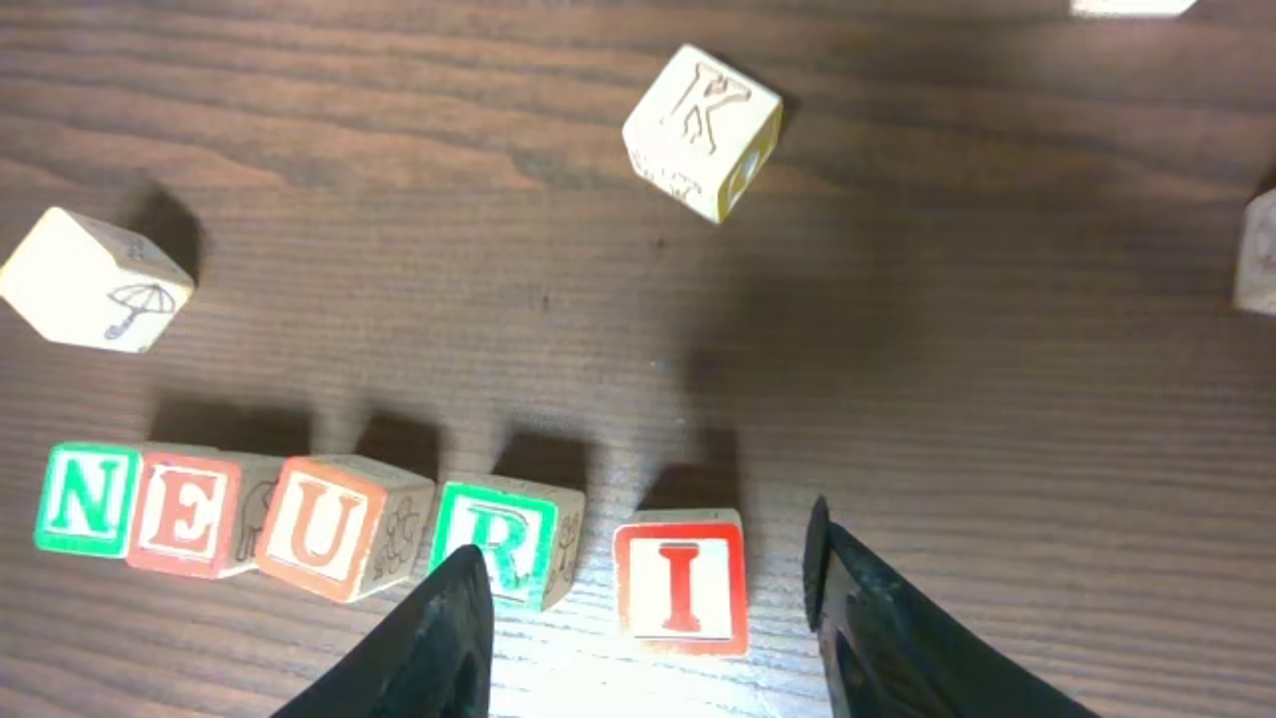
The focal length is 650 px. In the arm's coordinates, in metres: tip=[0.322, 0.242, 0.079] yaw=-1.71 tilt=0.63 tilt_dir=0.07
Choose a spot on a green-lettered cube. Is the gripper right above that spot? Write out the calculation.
Green-lettered cube: pixel (90, 477)
Going straight down, the gripper lands at: (669, 552)
Gap right in the image ~ -0.161 m
Gap up in the image ~ 0.016 m
Image right, in the arm's axes = (cos(yaw), sin(yaw)) = (cos(-1.71), sin(-1.71)) = (-0.139, -0.990)
Image up, in the arm's axes = (-sin(yaw), cos(yaw)) = (0.990, -0.139)
Move = gap right * image right + gap up * image up = -0.161 * (-0.139, -0.990) + 0.016 * (0.990, -0.139) = (0.038, 0.157) m
Target = tip + move = (0.322, 0.242) + (0.038, 0.157) = (0.360, 0.399) m
Distance to move = sqrt(0.038**2 + 0.157**2) = 0.162 m
Lined up (within 0.02 m)? 0.162 >= 0.02, so no
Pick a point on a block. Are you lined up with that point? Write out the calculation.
Block: pixel (702, 126)
Going straight down, the gripper lands at: (669, 552)
Gap right in the image ~ 0.009 m
Gap up in the image ~ 0.104 m
Image right, in the arm's axes = (cos(yaw), sin(yaw)) = (cos(-1.71), sin(-1.71)) = (-0.139, -0.990)
Image up, in the arm's axes = (-sin(yaw), cos(yaw)) = (0.990, -0.139)
Move = gap right * image right + gap up * image up = 0.009 * (-0.139, -0.990) + 0.104 * (0.990, -0.139) = (0.102, -0.023) m
Target = tip + move = (0.322, 0.242) + (0.102, -0.023) = (0.424, 0.219) m
Distance to move = sqrt(0.102**2 + (-0.023)**2) = 0.105 m
Lined up (within 0.02 m)? 0.105 >= 0.02, so no
